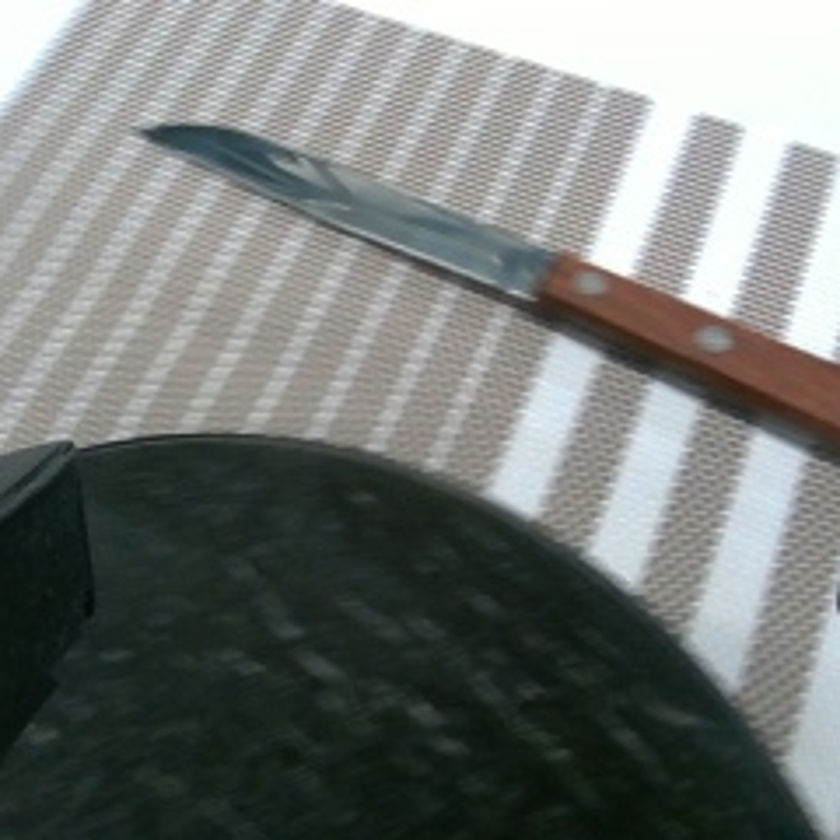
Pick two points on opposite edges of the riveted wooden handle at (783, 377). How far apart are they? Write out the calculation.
Actual span: about 1.3 cm
Edges: (769, 411), (795, 350)
Apparent span = sqrt((795 - 769)^2 + (411 - 350)^2) = 66 px
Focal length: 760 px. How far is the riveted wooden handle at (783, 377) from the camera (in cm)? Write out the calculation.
Distance from the camera = focal length * actual span / apparent span = 760 * 1.3 / 66 = 15.0 cm
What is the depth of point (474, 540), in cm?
12.7
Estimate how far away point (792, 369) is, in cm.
15.0
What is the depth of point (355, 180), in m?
0.177
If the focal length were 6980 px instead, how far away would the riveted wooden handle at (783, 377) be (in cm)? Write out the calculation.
Distance from the camera = focal length * actual span / apparent span = 6980 * 1.3 / 66 = 137.5 cm
